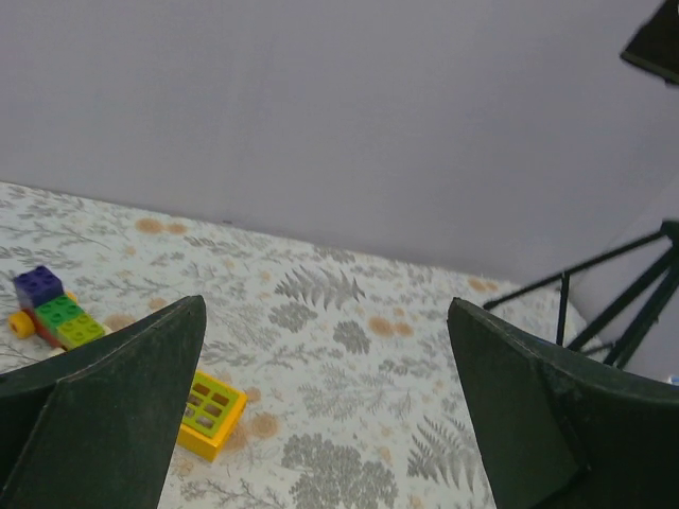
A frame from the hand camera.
Of point (415, 22) and point (440, 314), the more distant from the viewpoint is point (440, 314).
The yellow block at pixel (212, 408) lies at roughly 414 millimeters from the camera.
Looking at point (153, 420) and point (111, 381), the one further back is point (153, 420).
Point (575, 316) lies at roughly 882 millimeters from the camera.
Of point (254, 251) and point (29, 375), the more distant from the viewpoint is point (254, 251).
The segment joining point (111, 381) and the yellow block at pixel (212, 408) has a length of 356 millimeters.
Point (575, 316) lies at a distance from point (29, 375) of about 996 millimeters.
